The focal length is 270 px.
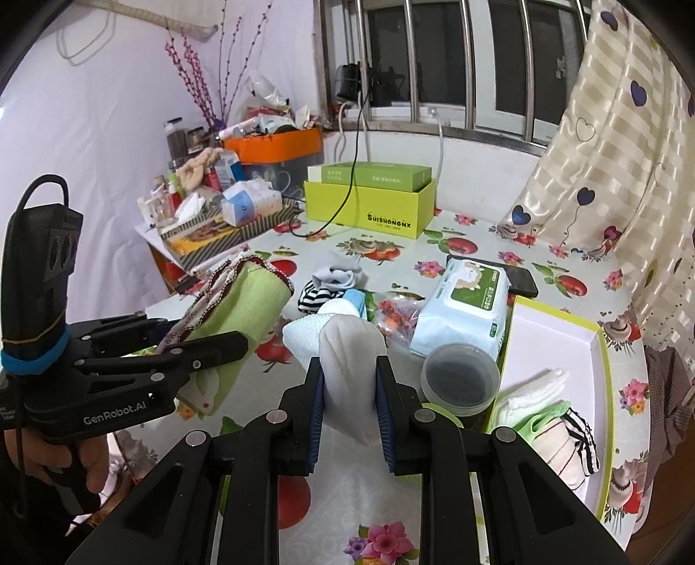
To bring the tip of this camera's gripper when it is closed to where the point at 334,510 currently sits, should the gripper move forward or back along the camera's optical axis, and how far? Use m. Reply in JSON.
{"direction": "forward", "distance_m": 0.032}

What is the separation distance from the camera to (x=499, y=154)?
1.464 feet

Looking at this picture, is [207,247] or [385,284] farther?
[207,247]

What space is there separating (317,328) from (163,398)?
0.261 ft

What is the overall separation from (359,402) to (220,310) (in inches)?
4.12

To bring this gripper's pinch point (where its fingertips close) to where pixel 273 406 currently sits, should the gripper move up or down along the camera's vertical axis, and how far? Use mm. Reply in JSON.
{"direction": "down", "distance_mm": 73}

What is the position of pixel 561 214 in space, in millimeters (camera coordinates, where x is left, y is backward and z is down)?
(-434, -392, -164)

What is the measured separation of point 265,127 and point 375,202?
369 millimetres

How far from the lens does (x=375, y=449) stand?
0.20 m

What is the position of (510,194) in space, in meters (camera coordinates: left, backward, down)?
(-0.358, -0.478, -0.221)

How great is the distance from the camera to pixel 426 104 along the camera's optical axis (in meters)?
0.52

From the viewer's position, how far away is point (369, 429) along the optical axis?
0.344 ft

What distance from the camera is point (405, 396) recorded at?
3.50 inches

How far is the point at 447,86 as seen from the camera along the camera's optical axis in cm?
46.9

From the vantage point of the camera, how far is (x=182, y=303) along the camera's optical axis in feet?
1.25

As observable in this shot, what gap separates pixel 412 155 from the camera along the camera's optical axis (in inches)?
22.48

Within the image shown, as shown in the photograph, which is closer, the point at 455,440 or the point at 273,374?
the point at 455,440

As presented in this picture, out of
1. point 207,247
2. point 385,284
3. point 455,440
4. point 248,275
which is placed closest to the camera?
point 455,440

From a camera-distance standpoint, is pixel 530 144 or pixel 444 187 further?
pixel 444 187

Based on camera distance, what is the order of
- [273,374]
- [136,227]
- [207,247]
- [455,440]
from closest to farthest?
[455,440]
[273,374]
[207,247]
[136,227]

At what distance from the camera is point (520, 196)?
45.6 cm

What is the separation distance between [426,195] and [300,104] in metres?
0.50

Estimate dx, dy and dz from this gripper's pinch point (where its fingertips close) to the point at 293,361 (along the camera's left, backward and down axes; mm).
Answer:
(60, -158, 37)

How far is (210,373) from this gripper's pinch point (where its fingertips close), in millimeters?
91

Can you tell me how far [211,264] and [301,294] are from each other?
0.24 metres

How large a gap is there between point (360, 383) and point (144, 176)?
1150 mm

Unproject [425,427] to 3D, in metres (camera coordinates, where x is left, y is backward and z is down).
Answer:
(-0.023, -0.069, 0.039)
